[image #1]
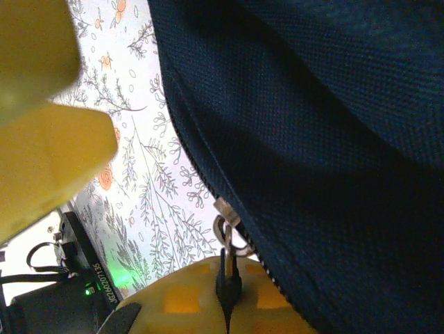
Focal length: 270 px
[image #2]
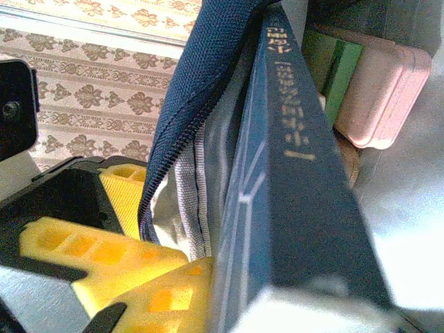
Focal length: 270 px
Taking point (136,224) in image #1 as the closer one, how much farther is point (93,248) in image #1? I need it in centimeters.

5.6 centimeters

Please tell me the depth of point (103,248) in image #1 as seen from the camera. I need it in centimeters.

26.2 centimeters

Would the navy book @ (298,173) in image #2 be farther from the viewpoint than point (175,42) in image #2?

No

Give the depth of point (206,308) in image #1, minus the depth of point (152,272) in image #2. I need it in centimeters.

-3.5 centimeters

